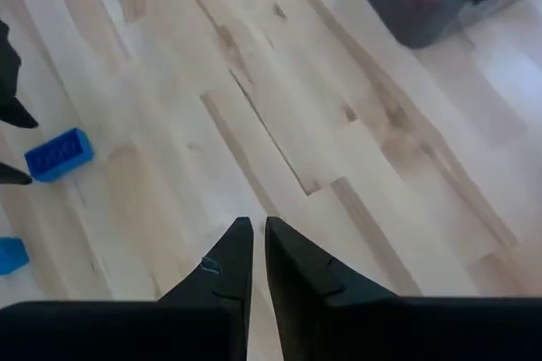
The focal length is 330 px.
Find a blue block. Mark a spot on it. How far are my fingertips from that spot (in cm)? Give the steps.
Where the fingertips would meet: at (265, 235), depth ≈ 10.9 cm
Blue block: at (64, 153), depth ≈ 35.0 cm
Forward = object depth − fingertip depth = 35.0 − 10.9 = 24.1 cm
Right of the fingertips ≈ -19.3 cm
Down from the fingertips ≈ -4.6 cm
Distance = √(forward² + right² + down²) = √(24.1² + (-19.3)² + (-4.6)²) = 31.2 cm
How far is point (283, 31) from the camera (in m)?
0.36
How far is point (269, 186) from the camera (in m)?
0.33
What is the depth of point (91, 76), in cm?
38.3
